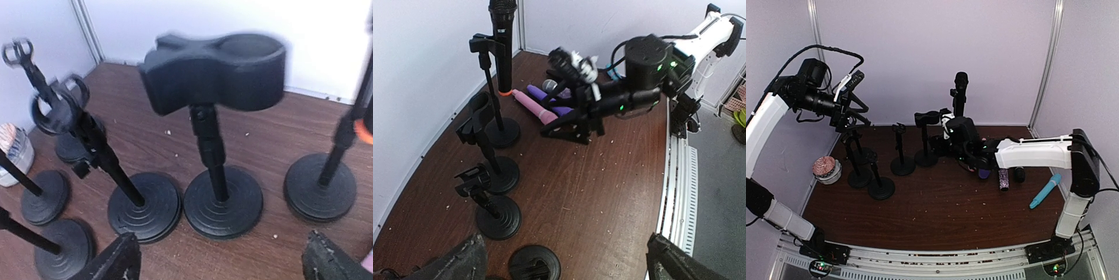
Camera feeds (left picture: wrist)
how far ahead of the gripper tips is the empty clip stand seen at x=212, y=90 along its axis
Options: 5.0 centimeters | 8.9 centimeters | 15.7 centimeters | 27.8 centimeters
8.9 centimeters

